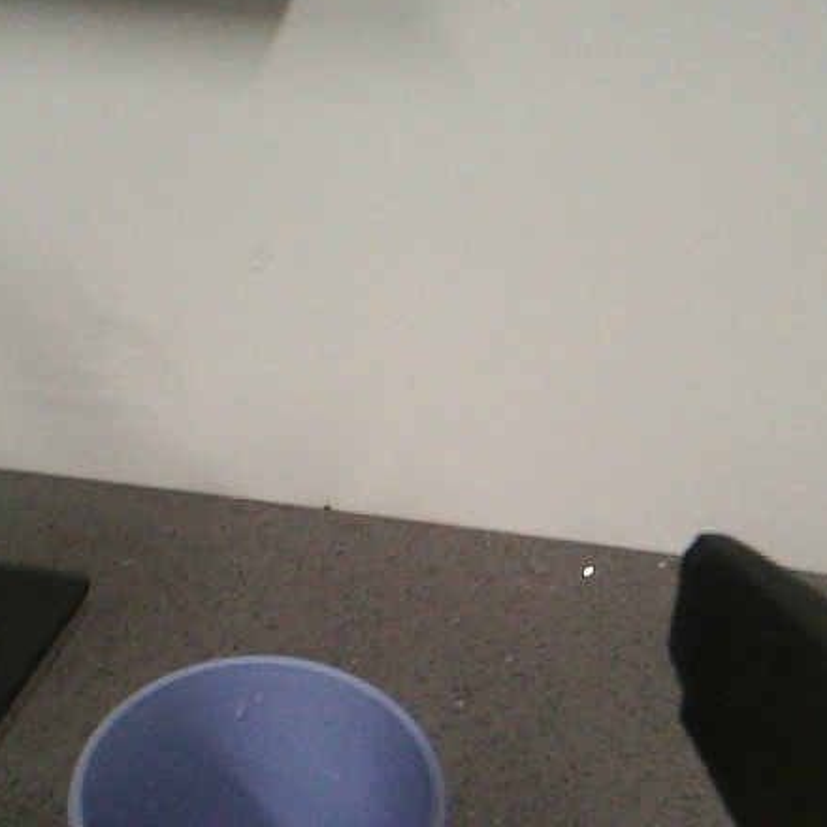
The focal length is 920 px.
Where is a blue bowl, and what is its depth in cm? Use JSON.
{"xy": [232, 741], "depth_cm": 25.2}
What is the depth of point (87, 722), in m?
0.370
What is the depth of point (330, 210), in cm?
49.5
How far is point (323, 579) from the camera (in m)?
0.470
